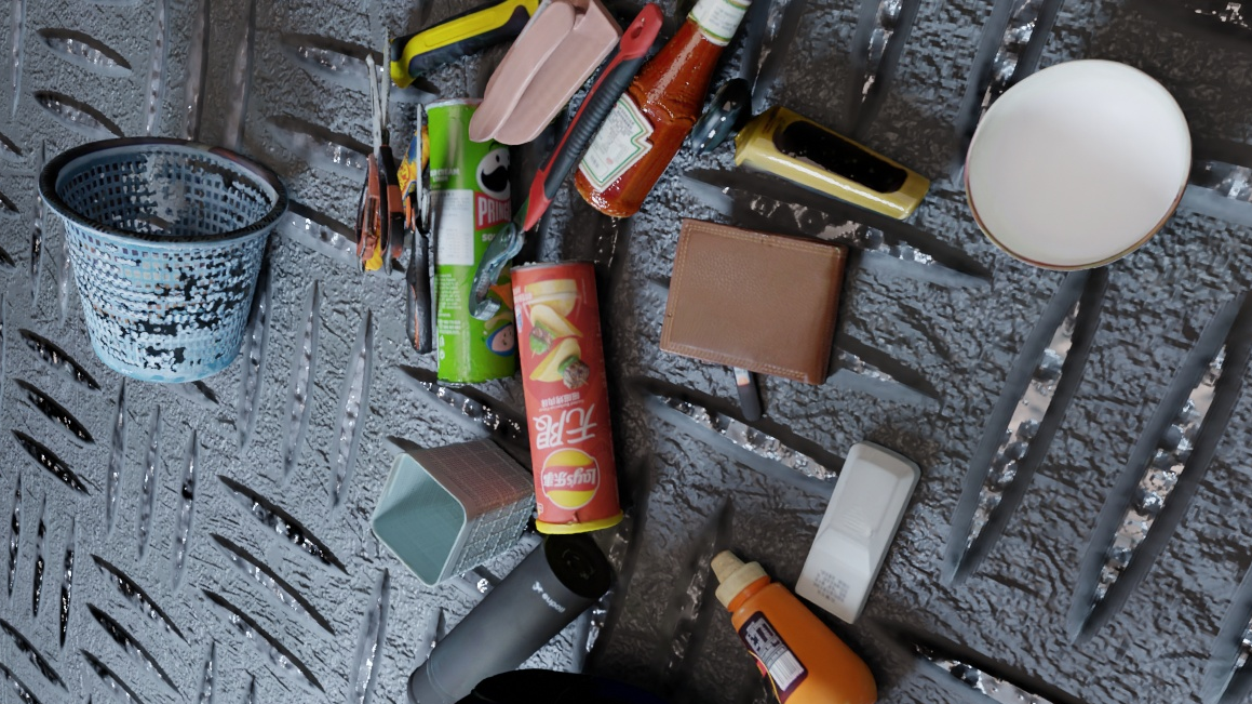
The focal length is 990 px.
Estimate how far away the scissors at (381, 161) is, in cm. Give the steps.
Edges: (387, 39), (385, 270)
Real size across the view ≈ 20.5 cm
Apparent size = √((387 − 385)² + (270 − 39)²) = 231 px
Depth = focal length × real size / apparent size = 990 × 20.5 / 231 = 87.9 cm
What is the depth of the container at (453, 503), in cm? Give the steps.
Edges: (374, 511), (533, 511)
Real size across the view ≈ 13.8 cm
Apparent size = 533 − 374 = 159 px
Depth = focal length × real size / apparent size = 990 × 13.8 / 159 = 85.9 cm
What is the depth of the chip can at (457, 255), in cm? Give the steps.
Edges: (466, 98), (477, 383)
Real size across the view ≈ 24.2 cm
Apparent size = √((477 − 466)² + (383 − 98)²) = 285 px
Depth = focal length × real size / apparent size = 990 × 24.2 / 285 = 84.1 cm
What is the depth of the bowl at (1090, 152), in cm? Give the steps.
Edges: (964, 164), (1191, 164)
Real size across the view ≈ 12.9 cm
Apparent size = 1191 − 964 = 227 px
Depth = focal length × real size / apparent size = 990 × 12.9 / 227 = 56.3 cm
